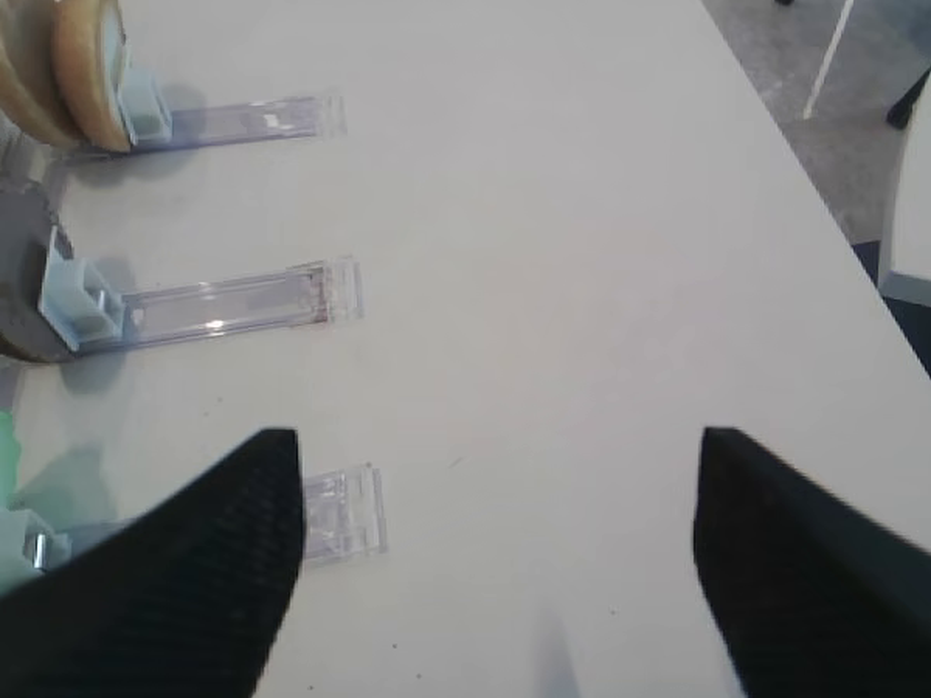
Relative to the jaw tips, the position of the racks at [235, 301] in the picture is higher.
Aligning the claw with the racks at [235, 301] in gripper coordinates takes 5 in left and 3 in down.
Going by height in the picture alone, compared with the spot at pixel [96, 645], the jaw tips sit higher.
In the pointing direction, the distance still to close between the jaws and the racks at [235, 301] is 11 in.
